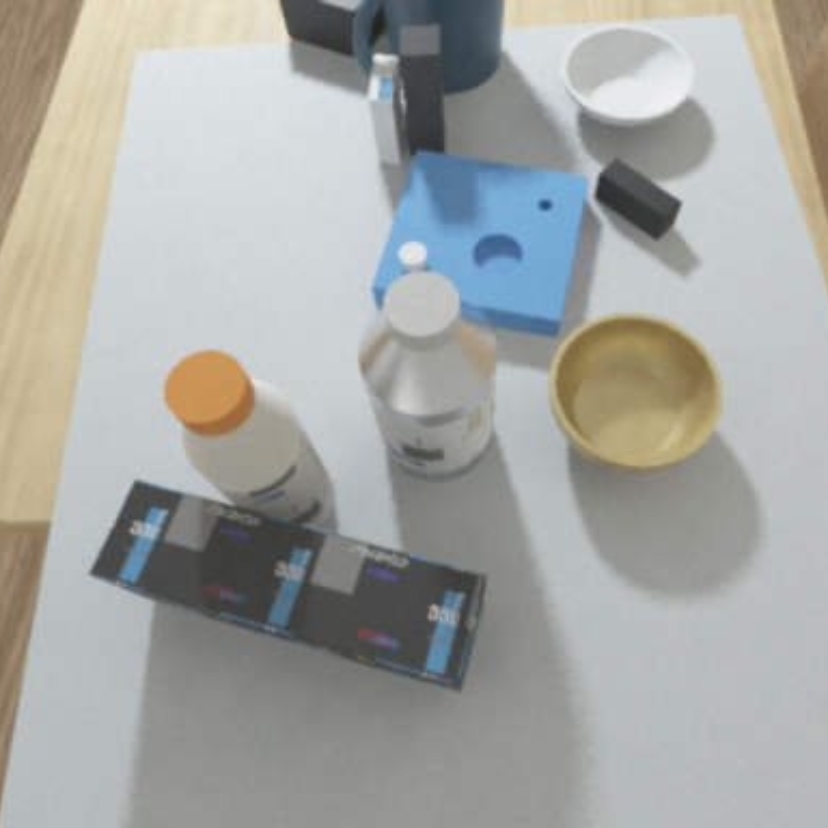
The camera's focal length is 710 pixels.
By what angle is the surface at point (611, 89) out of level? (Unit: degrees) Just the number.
1
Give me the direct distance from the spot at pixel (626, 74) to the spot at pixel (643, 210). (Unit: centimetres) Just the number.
13
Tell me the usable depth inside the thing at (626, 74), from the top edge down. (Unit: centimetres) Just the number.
2
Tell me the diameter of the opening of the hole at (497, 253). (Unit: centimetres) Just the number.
3
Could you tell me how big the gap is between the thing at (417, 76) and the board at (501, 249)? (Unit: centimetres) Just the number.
1
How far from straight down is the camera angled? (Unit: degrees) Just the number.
25
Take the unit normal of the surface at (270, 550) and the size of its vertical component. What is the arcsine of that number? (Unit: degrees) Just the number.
90
